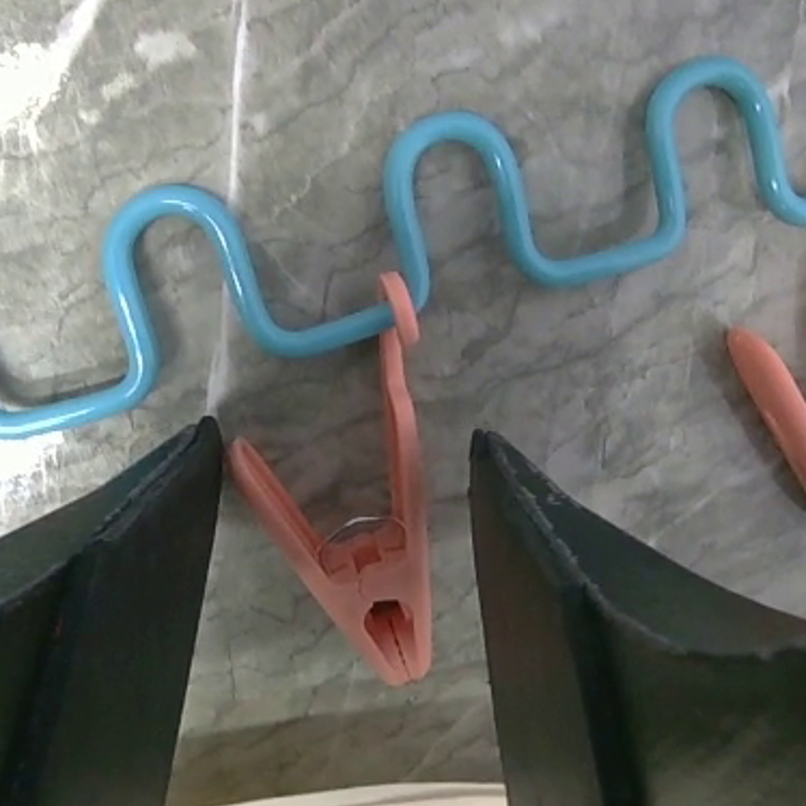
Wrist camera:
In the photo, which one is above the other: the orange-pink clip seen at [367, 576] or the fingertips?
the fingertips
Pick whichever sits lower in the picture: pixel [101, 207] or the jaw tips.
the jaw tips
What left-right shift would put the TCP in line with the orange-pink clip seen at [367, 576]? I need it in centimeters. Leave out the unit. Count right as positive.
0.4
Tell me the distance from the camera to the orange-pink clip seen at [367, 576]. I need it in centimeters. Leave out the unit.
15.3
